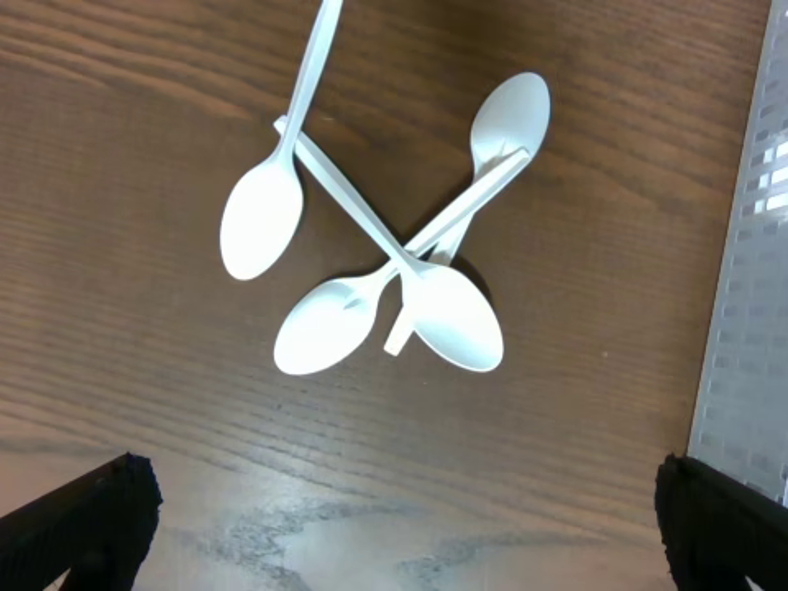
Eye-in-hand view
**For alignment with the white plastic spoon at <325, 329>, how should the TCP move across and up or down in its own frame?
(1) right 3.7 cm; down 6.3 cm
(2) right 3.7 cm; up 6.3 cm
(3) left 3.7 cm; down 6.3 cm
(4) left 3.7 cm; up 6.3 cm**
3

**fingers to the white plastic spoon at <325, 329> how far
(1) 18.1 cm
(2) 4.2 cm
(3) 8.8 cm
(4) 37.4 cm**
1

